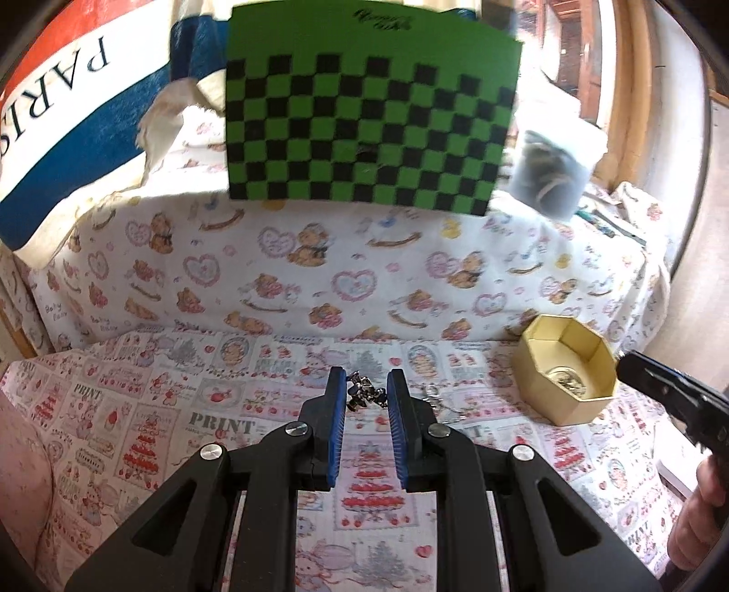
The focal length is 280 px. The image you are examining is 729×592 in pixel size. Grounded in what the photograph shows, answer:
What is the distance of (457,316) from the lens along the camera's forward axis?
260 mm

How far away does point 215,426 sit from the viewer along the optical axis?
17.3 cm

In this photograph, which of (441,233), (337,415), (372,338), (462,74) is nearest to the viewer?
(337,415)

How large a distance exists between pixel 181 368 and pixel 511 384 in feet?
1.023

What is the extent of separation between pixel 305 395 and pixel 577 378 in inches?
11.03

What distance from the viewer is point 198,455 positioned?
6.4 centimetres

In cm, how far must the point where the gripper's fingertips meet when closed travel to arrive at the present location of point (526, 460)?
8.5

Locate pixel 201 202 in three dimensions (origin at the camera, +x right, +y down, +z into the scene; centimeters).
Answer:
(-12.0, -7.6, 17.4)

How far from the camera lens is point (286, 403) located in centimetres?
20.1

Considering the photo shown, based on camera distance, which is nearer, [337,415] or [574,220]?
[337,415]

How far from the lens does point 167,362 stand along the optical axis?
21.2cm

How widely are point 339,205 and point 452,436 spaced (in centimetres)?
16.1

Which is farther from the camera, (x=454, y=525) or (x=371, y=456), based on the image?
(x=371, y=456)

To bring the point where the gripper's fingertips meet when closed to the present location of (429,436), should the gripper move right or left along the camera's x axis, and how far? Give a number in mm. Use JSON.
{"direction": "right", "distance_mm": 21}

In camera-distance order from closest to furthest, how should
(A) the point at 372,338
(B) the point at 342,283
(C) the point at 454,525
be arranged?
(C) the point at 454,525, (B) the point at 342,283, (A) the point at 372,338

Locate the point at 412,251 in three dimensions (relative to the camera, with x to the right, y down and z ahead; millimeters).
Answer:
(39, -41, 214)

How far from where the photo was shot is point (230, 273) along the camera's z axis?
0.699ft

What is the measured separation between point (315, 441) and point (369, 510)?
0.377 ft

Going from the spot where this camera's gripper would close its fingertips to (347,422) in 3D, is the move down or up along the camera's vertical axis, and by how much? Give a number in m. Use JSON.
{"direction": "down", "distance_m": 0.054}

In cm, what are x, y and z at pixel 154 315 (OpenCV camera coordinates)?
(-21.8, 1.2, 23.5)

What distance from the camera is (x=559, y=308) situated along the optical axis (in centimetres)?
26.5

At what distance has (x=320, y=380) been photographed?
8.86 inches

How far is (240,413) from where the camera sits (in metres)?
0.186

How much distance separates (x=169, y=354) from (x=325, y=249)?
0.181 metres

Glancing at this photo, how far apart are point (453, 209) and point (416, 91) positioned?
8.1 cm

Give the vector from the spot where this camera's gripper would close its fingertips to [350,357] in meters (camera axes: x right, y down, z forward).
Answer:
(-0.010, 0.013, 0.118)

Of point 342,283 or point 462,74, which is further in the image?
point 342,283
